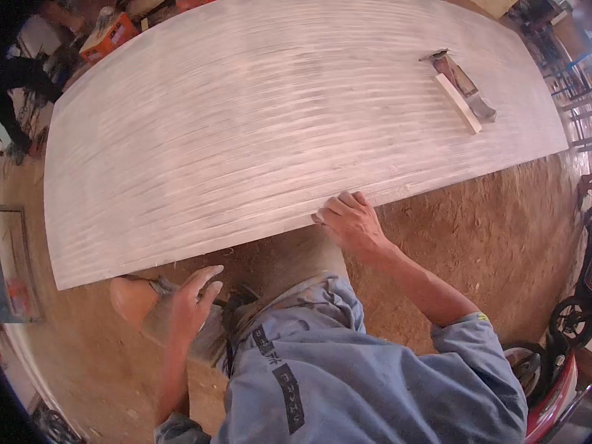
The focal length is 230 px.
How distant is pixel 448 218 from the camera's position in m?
0.76

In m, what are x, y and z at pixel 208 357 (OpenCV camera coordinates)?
(-0.206, 0.308, 0.424)

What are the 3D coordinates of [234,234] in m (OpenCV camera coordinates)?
(-0.119, 0.025, 0.434)

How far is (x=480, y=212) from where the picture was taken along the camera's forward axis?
777mm

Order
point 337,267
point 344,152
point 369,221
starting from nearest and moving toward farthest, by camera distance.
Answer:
point 369,221 < point 344,152 < point 337,267

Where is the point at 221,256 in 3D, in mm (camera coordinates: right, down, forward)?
(-253, 117, 739)

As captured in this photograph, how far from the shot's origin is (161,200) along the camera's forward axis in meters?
0.42

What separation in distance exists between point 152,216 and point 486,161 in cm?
83.3

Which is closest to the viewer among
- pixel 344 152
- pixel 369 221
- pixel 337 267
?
pixel 369 221

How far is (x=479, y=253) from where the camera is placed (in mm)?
777

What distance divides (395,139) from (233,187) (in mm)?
352

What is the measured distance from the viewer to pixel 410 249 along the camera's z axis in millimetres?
768

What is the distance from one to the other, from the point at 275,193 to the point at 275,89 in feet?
0.76

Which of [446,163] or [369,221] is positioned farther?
[446,163]

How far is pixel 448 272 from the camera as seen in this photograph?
2.551ft

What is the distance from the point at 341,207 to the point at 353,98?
0.26 m

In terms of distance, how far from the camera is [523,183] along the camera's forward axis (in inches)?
30.78

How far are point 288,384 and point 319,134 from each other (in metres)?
0.44

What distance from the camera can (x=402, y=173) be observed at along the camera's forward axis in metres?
0.43

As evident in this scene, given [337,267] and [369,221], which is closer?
[369,221]

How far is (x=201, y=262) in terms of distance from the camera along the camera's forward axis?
2.453ft

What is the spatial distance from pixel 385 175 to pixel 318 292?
0.28 meters
